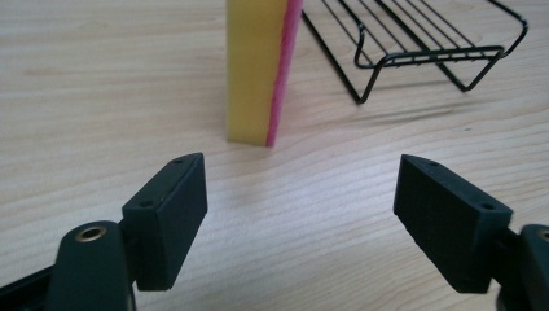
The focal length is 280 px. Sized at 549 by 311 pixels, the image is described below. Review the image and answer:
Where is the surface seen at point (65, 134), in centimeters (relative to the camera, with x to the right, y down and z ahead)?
(-12.8, -1.3, 17.0)

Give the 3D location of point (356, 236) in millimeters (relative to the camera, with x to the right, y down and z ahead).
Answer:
(45, 44, 155)

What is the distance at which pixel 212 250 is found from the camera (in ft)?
0.463

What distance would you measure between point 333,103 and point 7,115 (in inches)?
8.48

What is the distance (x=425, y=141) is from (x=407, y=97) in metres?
0.046

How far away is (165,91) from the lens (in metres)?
0.202

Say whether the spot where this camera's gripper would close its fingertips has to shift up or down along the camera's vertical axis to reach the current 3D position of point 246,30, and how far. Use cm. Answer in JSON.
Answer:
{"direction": "up", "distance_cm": 6.3}

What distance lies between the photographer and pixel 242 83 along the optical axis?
0.146m

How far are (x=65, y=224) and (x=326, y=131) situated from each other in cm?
16.1

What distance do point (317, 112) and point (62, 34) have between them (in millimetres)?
214

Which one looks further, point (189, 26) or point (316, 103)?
point (189, 26)

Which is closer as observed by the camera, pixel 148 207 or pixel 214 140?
pixel 148 207

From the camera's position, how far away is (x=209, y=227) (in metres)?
0.148

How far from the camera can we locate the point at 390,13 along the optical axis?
31.5 centimetres

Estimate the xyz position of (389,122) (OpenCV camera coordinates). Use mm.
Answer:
(86, -25, 211)

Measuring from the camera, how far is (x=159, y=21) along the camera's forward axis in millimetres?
252

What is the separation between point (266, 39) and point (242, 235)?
0.097 meters

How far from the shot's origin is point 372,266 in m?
0.146

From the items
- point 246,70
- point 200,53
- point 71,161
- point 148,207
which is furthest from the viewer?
point 200,53

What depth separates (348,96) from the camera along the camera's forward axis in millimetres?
223

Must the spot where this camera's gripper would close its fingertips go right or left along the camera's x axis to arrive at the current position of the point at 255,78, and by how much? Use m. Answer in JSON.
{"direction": "left", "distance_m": 0.019}

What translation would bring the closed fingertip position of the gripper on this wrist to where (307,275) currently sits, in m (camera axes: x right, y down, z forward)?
(0.007, 0.052, 0.026)

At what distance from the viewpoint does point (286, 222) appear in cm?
15.5

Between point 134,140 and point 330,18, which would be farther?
point 330,18

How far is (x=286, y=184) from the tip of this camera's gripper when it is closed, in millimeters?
56

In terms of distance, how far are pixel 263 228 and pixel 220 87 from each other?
11.4 centimetres

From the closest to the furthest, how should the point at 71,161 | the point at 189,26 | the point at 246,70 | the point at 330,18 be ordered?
the point at 246,70 < the point at 71,161 < the point at 189,26 < the point at 330,18
